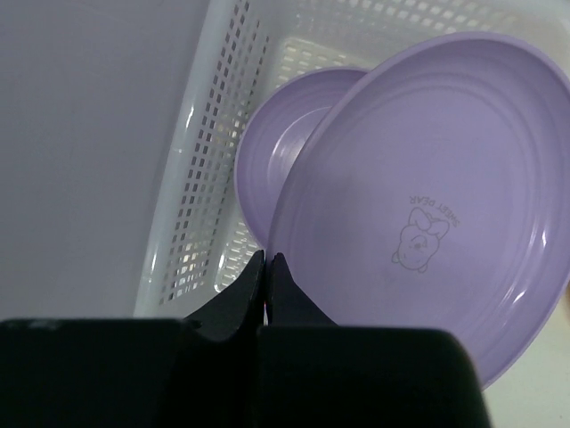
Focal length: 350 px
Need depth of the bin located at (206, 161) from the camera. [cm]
28.5cm
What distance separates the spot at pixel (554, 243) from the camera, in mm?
194mm
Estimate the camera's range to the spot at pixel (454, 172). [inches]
6.7in
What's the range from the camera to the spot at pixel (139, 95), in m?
0.202m
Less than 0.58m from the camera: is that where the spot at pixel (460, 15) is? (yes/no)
yes
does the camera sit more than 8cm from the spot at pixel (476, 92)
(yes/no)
yes
